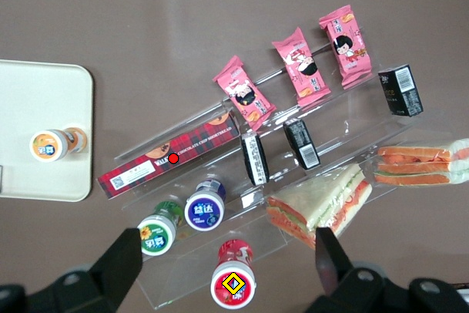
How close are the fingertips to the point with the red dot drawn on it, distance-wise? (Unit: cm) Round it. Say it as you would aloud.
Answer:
thirty-three centimetres
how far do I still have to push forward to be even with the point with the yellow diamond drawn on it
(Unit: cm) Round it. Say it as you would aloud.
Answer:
nineteen centimetres
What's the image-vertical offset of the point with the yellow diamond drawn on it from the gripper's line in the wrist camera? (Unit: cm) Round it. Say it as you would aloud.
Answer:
down sixteen centimetres
